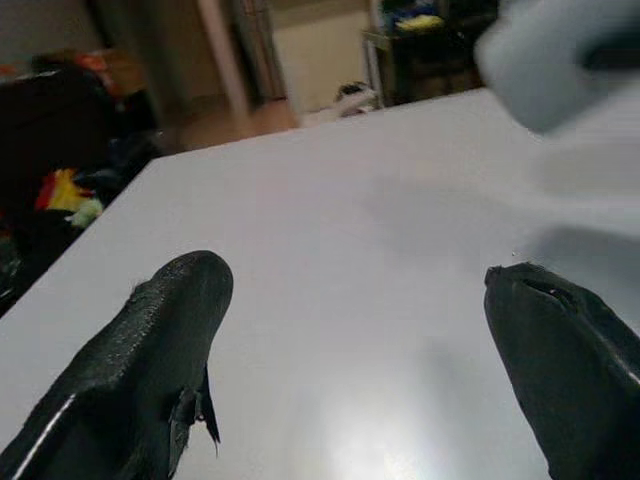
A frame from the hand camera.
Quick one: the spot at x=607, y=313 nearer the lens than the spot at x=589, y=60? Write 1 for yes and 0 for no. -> 1
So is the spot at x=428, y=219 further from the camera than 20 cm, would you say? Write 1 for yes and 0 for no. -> 1
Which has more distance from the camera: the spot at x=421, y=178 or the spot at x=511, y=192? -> spot at x=421, y=178
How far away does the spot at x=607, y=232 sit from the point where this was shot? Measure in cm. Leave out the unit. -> 25.3
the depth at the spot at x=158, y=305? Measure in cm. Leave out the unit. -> 7.1
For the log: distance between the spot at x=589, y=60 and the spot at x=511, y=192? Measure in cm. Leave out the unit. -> 15.3
